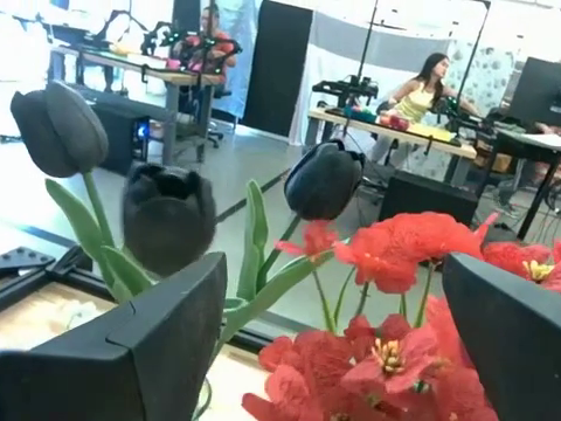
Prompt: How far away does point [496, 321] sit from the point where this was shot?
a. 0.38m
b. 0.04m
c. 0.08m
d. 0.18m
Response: c. 0.08m

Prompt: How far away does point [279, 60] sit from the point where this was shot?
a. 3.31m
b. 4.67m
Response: b. 4.67m

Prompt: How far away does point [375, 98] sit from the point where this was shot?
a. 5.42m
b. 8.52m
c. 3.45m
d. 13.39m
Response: c. 3.45m

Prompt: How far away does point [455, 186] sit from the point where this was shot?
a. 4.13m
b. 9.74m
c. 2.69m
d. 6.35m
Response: c. 2.69m

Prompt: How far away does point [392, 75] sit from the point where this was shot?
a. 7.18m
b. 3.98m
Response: b. 3.98m

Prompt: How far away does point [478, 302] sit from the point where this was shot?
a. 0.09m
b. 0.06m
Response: a. 0.09m

